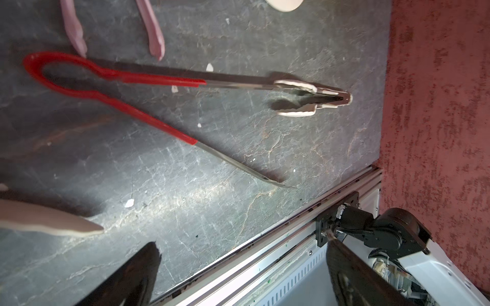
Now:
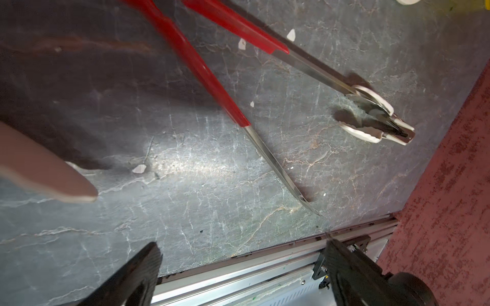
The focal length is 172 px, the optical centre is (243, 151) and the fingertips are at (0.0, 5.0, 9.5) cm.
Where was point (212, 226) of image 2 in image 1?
[204, 229]
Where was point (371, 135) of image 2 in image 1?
[304, 111]
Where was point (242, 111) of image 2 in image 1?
[192, 133]
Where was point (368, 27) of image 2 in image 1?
[268, 37]
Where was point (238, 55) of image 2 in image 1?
[174, 97]
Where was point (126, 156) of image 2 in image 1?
[117, 197]
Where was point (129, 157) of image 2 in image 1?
[119, 197]
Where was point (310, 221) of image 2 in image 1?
[292, 197]
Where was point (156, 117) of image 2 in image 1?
[129, 162]
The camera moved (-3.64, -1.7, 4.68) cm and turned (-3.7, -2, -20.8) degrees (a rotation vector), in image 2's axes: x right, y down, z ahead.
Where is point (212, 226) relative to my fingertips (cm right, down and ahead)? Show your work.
Match in image 1: (204, 229)
Lens distortion: small
Corrected for the turn = (204, 229) rotated by (3.7, 2, 20.8) degrees = (189, 198)
Parallax in y = 198 - 226 = -28 px
Pixels from centre = 198 - 151 = 47 px
Depth = (focal length * move down - pixels from centre * move ahead) / parallax = (172 * (-1.7) - 47 * 4.68) / (-28) = (-292.4 - 219.96) / (-28) = -512.36 / (-28) = 18.3 cm
Right of the camera ~ -3.3 cm
Down from the camera ~ 7.4 cm
Offset = (right, down, depth) - fingertips = (-3.3, 7.4, 18.3) - (0.0, 5.0, 9.5) = (-3.3, 2.4, 8.8) cm
Between the fingers? no
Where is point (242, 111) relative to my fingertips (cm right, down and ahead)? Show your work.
Match in image 1: (192, 133)
Lens distortion: small
Corrected for the turn = (192, 133) rotated by (3.7, 2, 20.8) degrees = (209, 106)
Parallax in x = 209 - 242 = -33 px
Pixels from centre = 209 - 243 = -34 px
Depth = (focal length * move right - pixels from centre * move ahead) / parallax = (172 * (-3.64) - (-34) * 4.68) / (-33) = (-626.08 - (-159.12)) / (-33) = -466.96 / (-33) = 14.2 cm
Right of the camera ~ -0.1 cm
Down from the camera ~ -3.1 cm
Offset = (right, down, depth) - fingertips = (-0.1, -3.1, 14.2) - (0.0, 5.0, 9.5) = (-0.1, -8.1, 4.7) cm
Between the fingers? no
